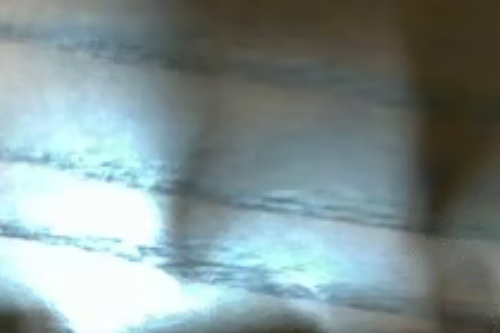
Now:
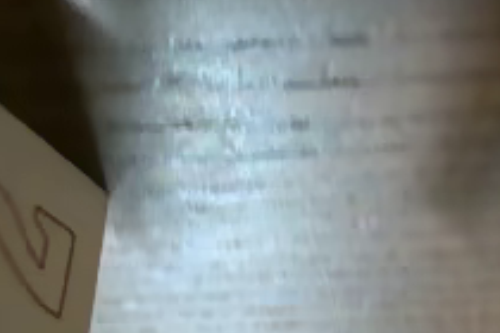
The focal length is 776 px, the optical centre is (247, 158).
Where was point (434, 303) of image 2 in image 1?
out of view
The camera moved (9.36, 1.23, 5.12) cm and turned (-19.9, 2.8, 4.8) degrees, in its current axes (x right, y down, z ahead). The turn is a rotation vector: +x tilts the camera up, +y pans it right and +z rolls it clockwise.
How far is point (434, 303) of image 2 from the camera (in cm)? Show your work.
Same point in image 1: out of view, so can't triangulate
Estimated depth ≈ 11.6 cm
